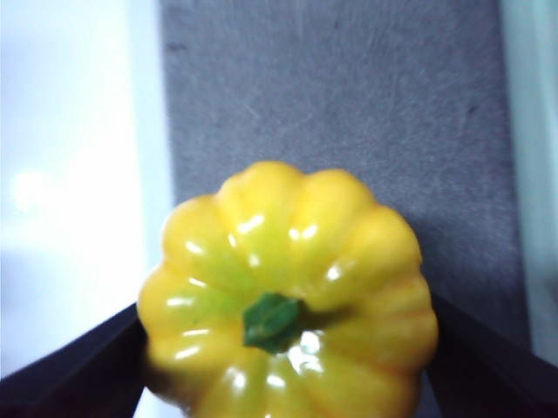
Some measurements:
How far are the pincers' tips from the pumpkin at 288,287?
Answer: Roughly 3.4 cm
